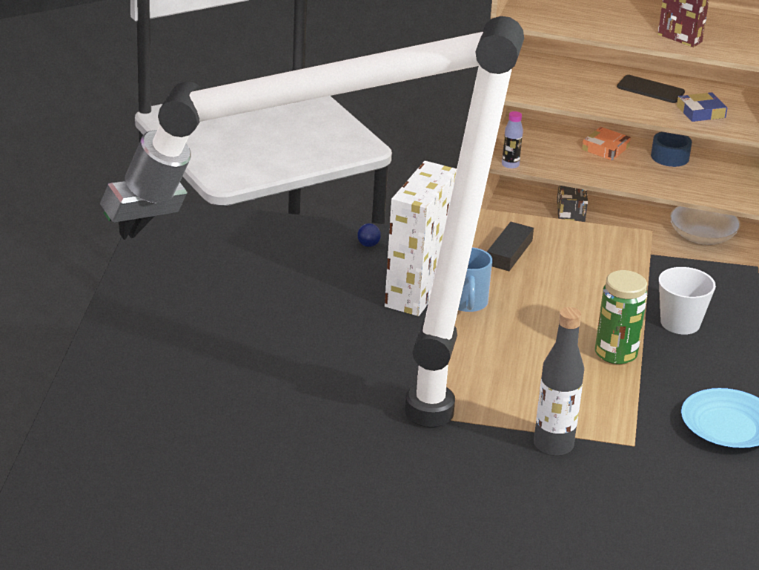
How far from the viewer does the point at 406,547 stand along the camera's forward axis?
256.9 centimetres

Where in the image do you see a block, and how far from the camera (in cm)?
[511,246], 318.8 cm

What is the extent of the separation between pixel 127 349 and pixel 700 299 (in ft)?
2.985

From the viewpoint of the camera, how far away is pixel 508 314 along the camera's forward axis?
3.061 m

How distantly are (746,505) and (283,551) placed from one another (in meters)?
0.669

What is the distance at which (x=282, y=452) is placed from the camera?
2.730 metres

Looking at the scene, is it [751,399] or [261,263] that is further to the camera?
[261,263]

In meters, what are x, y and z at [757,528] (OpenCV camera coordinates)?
(0.532, 0.342, 2.641)

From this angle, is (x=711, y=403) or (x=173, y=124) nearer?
(x=173, y=124)

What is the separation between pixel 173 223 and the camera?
10.652 feet

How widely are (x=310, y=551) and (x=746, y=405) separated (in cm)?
74.6

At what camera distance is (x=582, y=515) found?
264.5 centimetres

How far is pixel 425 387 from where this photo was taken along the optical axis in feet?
9.101

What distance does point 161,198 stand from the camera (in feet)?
8.780

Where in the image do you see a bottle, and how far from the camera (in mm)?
[560,389], 2691 mm

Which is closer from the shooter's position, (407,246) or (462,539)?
(462,539)

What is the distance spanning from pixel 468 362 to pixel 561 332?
30.9 cm

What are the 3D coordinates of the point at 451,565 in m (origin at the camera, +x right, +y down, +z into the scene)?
(0.098, 0.379, 2.542)

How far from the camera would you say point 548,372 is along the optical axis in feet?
8.824
